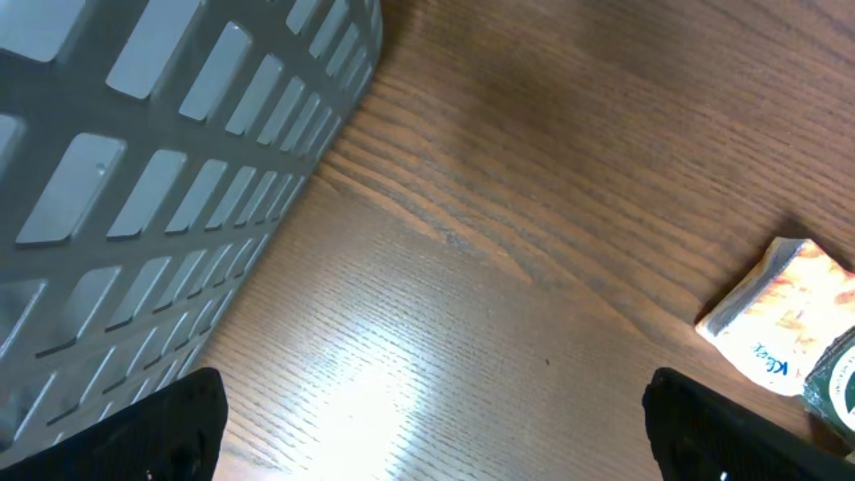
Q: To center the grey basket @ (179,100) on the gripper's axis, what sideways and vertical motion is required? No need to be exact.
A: Left: 0.06 m; up: 0.06 m.
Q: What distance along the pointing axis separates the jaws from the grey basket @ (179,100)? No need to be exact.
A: 0.04 m.
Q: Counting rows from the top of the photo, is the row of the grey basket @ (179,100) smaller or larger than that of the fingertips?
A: Smaller.
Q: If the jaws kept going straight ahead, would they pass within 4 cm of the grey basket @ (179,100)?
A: No.
